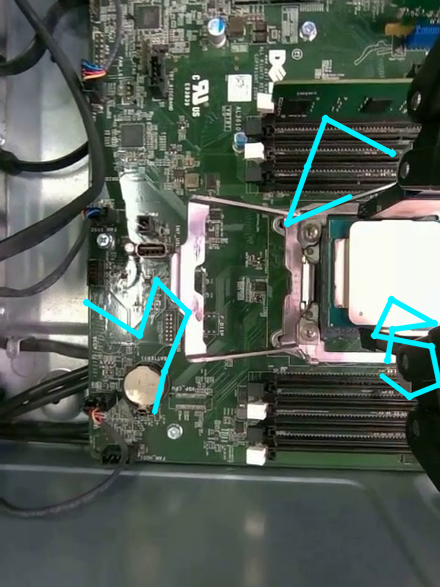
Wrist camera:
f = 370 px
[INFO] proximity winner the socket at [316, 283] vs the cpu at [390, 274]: The cpu.
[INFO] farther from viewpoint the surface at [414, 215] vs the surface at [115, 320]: The surface at [115, 320].
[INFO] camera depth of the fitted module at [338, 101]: 15.3cm.
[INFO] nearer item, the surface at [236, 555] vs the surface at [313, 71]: The surface at [236, 555].
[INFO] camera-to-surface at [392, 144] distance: 16.9cm.
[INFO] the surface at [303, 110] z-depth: 16.1cm.
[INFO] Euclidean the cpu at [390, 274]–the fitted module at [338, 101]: 7.7cm.
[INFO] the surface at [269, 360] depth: 17.7cm.
